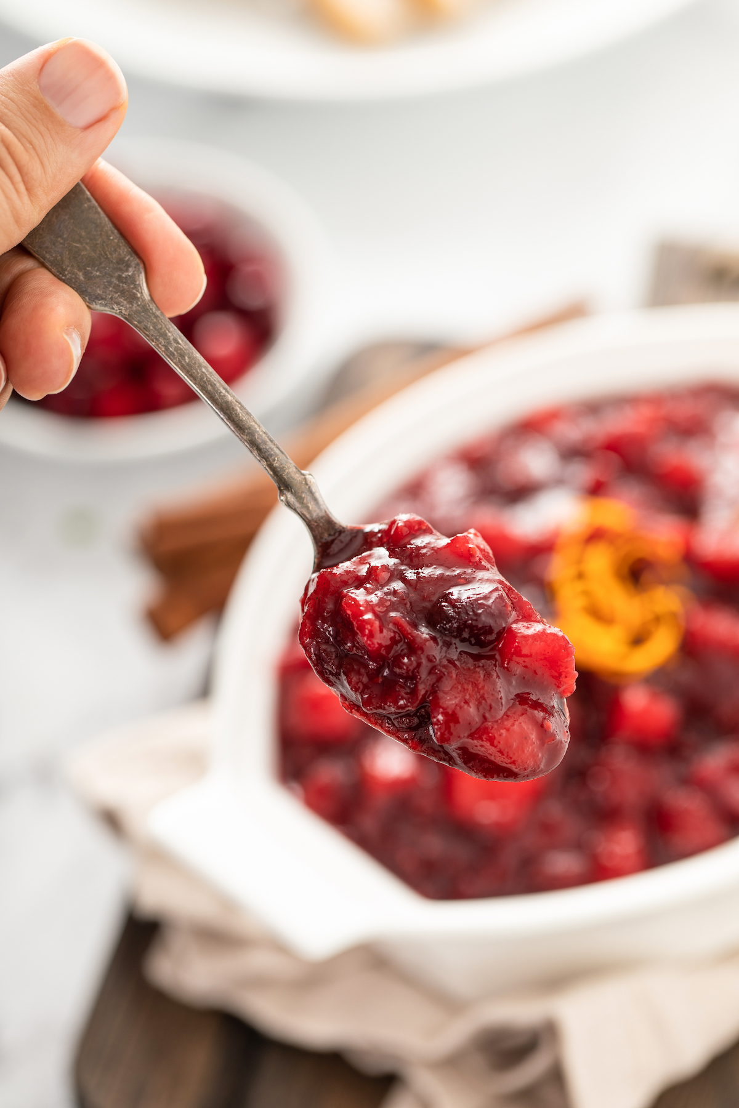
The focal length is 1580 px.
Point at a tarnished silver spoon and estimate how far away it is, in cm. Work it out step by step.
Position in the image: (400, 623)
Edge pixels: (50, 215), (546, 769)
Size in the image = √((546 - 50)² + (769 - 215)²) = 744 px
True size ≈ 11.5 cm
Distance = focal length · true size / size in the image = 1580 · 11.5 / 744 = 24.4 cm
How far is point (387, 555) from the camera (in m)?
0.25
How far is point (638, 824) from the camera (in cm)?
34.7
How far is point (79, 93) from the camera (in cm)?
23.5
